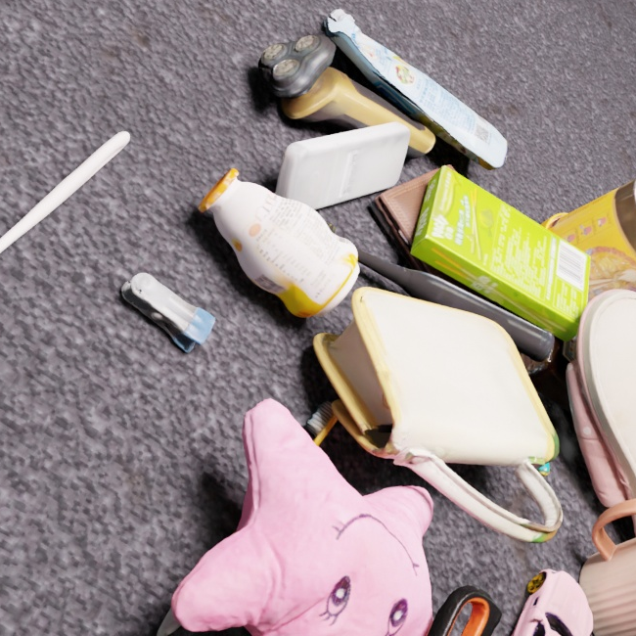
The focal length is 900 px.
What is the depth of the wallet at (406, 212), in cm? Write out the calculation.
Opposite edges: (432, 170), (453, 283)
Physical size ≈ 9.5 cm
Apparent size = √((453 - 432)² + (283 - 170)²) = 115 px
Distance from the camera = focal length × physical size / apparent size = 900 × 9.5 / 115 = 74.3 cm
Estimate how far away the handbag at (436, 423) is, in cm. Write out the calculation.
Opposite edges: (313, 349), (560, 503)
Physical size ≈ 19.4 cm
Apparent size = √((560 - 313)² + (503 - 349)²) = 291 px
Distance from the camera = focal length × physical size / apparent size = 900 × 19.4 / 291 = 60.0 cm
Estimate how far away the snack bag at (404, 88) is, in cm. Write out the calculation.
Opposite edges: (324, 22), (504, 162)
Physical size ≈ 19.9 cm
Apparent size = √((504 - 324)² + (162 - 22)²) = 228 px
Distance from the camera = focal length × physical size / apparent size = 900 × 19.9 / 228 = 78.6 cm
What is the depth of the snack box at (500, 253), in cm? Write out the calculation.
Opposite edges: (421, 207), (587, 302)
Physical size ≈ 15.5 cm
Apparent size = √((587 - 421)² + (302 - 207)²) = 191 px
Distance from the camera = focal length × physical size / apparent size = 900 × 15.5 / 191 = 73.0 cm
